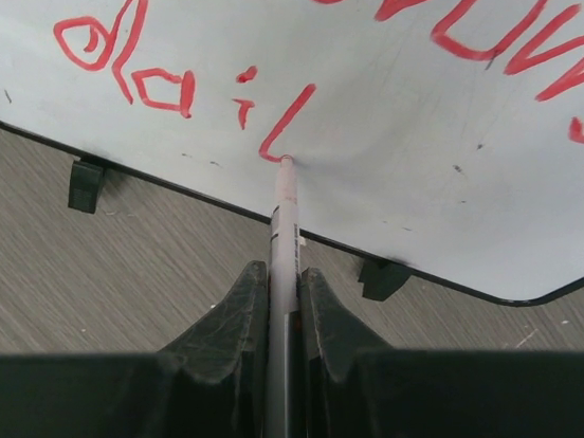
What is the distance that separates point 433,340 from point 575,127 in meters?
0.17

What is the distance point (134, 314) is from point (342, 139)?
0.557ft

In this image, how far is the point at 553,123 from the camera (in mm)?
141

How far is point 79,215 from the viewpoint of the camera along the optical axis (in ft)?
0.83

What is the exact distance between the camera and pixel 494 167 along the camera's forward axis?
16.3 centimetres

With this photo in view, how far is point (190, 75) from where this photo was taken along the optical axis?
16.2 cm

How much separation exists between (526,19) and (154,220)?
0.663ft

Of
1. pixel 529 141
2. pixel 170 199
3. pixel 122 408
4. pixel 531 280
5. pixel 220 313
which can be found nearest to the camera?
pixel 122 408

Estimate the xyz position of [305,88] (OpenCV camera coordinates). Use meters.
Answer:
(0.004, -0.044, 0.154)

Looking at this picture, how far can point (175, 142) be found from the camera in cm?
19.5

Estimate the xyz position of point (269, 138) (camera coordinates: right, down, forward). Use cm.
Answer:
(-0.9, -3.2, 17.9)

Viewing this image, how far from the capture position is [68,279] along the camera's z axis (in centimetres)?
26.1

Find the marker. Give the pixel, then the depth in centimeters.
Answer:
[279, 215], 15.8 centimeters

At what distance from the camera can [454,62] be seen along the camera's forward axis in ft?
0.43

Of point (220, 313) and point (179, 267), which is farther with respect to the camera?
point (179, 267)

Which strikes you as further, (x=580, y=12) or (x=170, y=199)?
(x=170, y=199)

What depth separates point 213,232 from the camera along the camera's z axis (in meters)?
0.26
